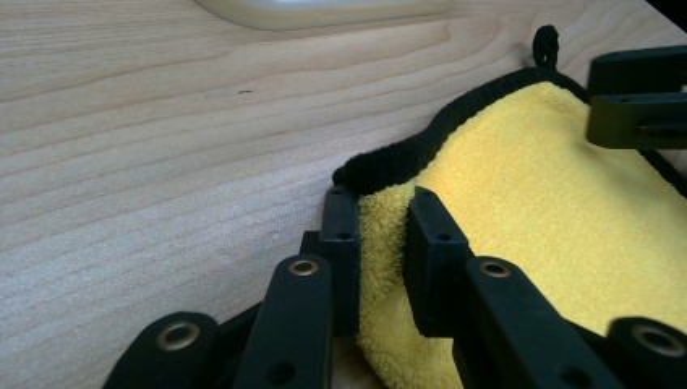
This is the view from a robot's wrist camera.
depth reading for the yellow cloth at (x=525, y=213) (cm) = 12
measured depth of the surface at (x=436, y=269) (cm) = 7
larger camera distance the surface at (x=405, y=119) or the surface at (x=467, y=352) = surface at (x=405, y=119)
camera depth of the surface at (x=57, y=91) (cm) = 11
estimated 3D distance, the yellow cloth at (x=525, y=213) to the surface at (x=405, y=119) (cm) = 6
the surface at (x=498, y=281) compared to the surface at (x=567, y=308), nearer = surface at (x=498, y=281)
